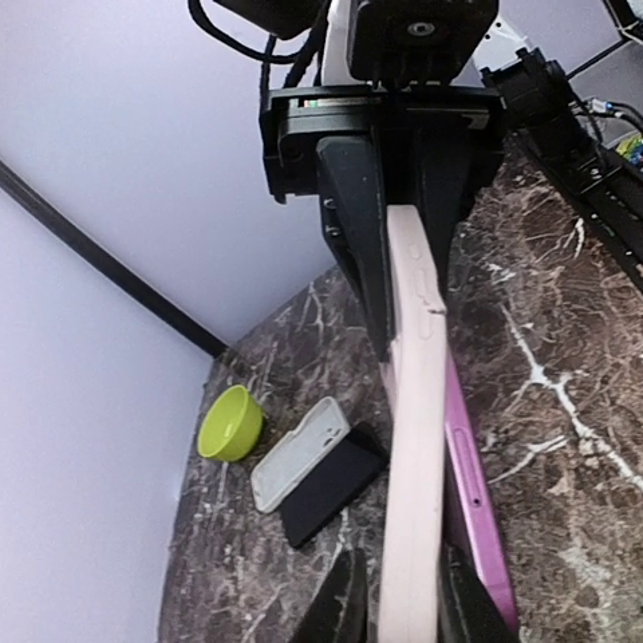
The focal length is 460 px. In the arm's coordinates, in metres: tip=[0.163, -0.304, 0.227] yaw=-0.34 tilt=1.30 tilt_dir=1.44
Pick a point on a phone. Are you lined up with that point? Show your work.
Phone: pixel (480, 497)
Where the gripper would land, going straight down: (620, 623)
Offset right in the picture: about 0.020 m (measured in the arm's xy plane; from this camera angle, the point appears left of the landing spot)
Offset up in the picture: about 0.013 m
Picture right, in the arm's axes = (cos(yaw), sin(yaw)) = (cos(-0.34), sin(-0.34)) = (0.943, -0.333)
Picture up, in the arm's axes = (-sin(yaw), cos(yaw)) = (0.333, 0.943)
Move = offset right * picture right + offset up * picture up = 0.020 * (0.943, -0.333) + 0.013 * (0.333, 0.943) = (0.023, 0.006) m
New position = tip + move = (0.163, -0.304) + (0.023, 0.006) = (0.186, -0.298) m
Length of the move = sqrt(0.023^2 + 0.006^2) = 0.024 m
Lined up (within 0.02 m)? 0.024 >= 0.02, so no
